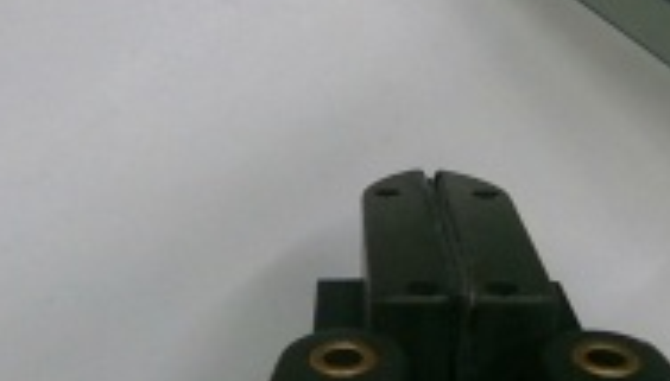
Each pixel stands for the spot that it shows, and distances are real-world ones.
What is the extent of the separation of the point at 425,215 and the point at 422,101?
0.124 feet

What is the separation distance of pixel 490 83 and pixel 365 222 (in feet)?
0.157

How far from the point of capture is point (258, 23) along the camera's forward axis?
0.490 feet

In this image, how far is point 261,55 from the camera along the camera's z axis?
14.6 centimetres

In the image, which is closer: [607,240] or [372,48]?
[607,240]

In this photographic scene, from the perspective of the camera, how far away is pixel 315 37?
14.6 centimetres

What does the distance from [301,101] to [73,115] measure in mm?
41

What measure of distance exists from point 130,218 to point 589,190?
0.077 m

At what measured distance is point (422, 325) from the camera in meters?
0.085

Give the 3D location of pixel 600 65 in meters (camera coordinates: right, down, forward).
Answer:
(0.047, -0.022, 0.136)

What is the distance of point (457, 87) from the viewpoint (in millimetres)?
138

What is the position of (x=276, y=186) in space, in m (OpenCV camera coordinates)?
(-0.010, 0.000, 0.132)

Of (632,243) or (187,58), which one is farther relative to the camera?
(187,58)

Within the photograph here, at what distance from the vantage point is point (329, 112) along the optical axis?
138 millimetres

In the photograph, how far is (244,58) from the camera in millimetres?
146

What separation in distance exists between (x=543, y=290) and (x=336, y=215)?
50 mm

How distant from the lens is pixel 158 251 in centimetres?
12.9

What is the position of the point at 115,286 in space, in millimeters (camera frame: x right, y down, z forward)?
(-35, 16, 127)

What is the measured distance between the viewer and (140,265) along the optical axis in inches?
5.05

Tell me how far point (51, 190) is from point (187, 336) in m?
0.038
